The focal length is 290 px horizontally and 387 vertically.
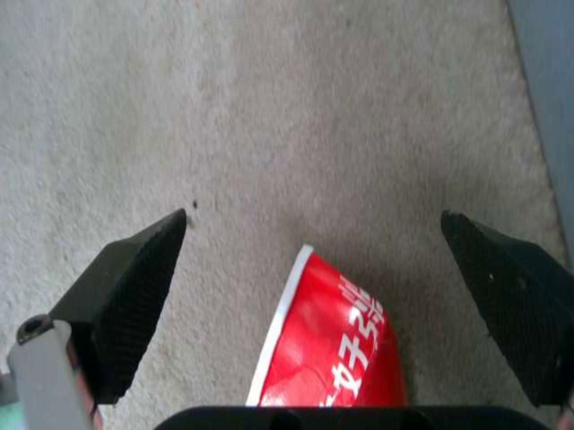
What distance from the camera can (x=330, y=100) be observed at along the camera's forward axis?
169 millimetres

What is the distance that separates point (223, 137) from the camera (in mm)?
176

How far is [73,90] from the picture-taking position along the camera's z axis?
19.4cm

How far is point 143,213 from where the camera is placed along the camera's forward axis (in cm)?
17.9

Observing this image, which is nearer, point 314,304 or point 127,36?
point 314,304

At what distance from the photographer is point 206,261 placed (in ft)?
0.559

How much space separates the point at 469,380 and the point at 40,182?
27.3 cm

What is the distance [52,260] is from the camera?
0.185 metres

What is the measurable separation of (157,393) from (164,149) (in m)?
0.109

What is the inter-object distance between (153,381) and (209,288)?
0.052 m

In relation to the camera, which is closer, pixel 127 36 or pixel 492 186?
pixel 492 186

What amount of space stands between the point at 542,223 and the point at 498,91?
57 millimetres

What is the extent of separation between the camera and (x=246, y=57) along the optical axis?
0.178 metres

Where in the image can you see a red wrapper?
(335, 346)

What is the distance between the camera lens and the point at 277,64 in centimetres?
17.5

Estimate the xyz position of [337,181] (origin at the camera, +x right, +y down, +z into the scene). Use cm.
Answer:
(2.8, -1.5, 16.5)

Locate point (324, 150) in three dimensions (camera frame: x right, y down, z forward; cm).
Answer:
(2.1, -2.8, 16.7)
